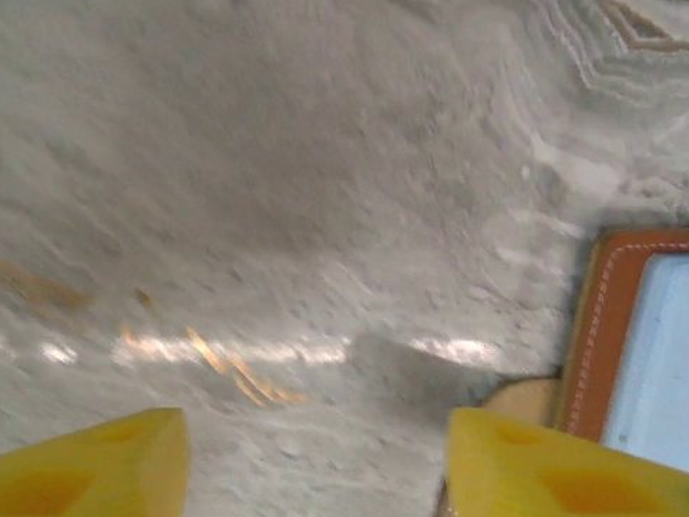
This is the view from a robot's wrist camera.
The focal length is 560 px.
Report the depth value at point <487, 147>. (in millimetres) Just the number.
124
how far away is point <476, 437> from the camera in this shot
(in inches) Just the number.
3.2
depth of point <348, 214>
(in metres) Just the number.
0.121
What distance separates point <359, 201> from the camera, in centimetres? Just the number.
12.1
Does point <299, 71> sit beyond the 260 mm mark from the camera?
no
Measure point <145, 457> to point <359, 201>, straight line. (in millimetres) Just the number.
68
